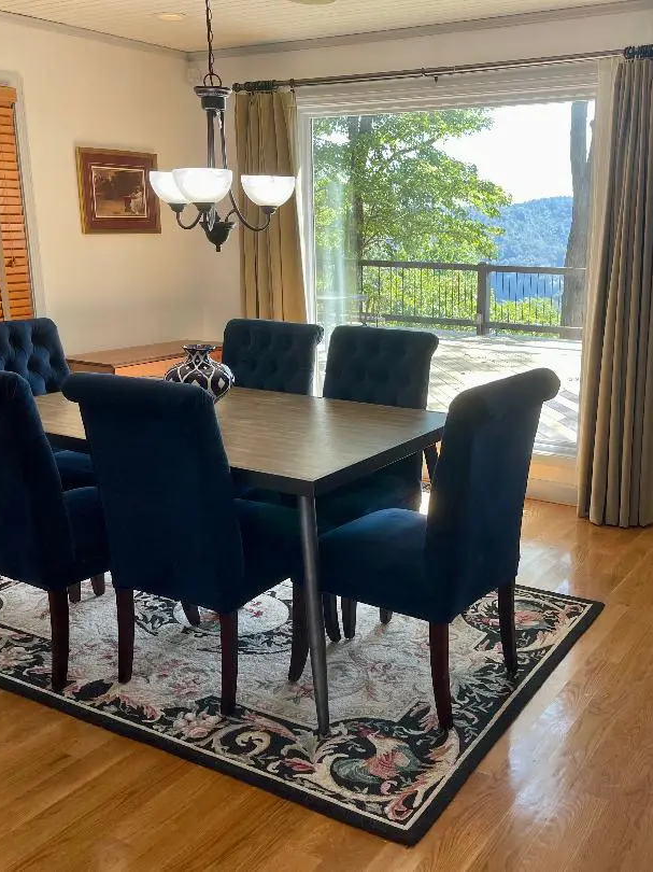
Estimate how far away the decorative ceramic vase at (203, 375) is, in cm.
317.4
